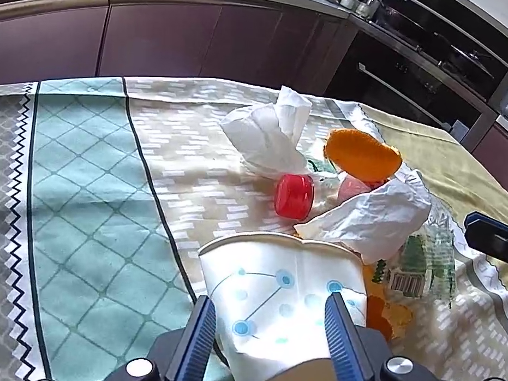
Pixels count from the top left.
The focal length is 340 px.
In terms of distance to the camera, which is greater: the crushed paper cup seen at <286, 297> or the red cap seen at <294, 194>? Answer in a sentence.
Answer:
From the camera's viewpoint, the farther of the crushed paper cup seen at <286, 297> and the red cap seen at <294, 194> is the red cap.
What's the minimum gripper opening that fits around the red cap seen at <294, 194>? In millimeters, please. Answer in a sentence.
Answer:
The red cap seen at <294, 194> measures 28 millimeters across.
